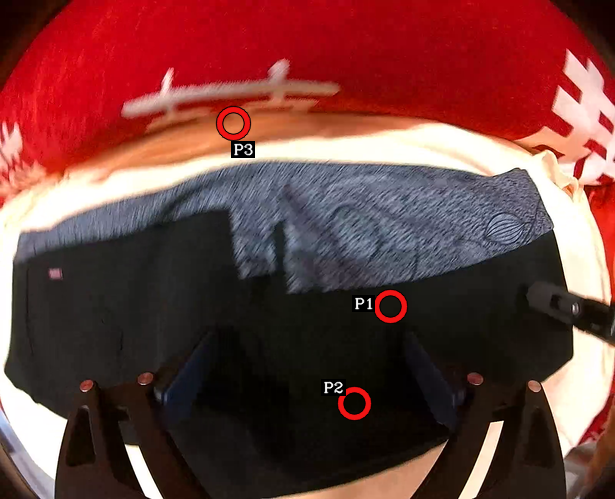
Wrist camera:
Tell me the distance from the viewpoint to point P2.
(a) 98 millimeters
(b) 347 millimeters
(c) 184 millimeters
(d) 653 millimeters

a

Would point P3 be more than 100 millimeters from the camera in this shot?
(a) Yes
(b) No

a

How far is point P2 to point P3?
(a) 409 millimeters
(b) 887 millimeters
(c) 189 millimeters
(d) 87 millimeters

c

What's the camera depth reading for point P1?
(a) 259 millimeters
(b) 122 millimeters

b

